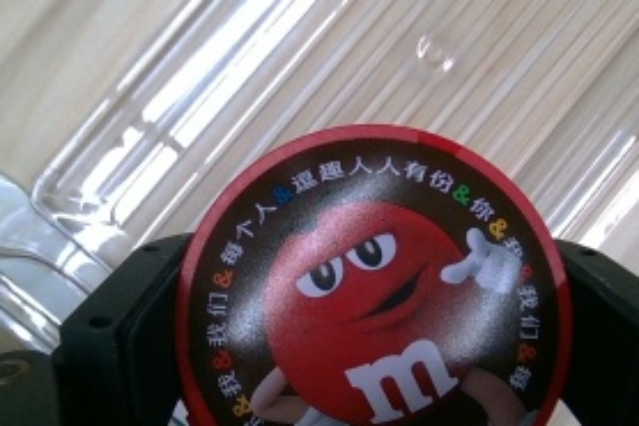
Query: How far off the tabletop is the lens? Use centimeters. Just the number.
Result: 17.2
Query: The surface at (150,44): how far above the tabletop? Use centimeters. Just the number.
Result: 0.0
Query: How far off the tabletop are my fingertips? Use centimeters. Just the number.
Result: 6.1
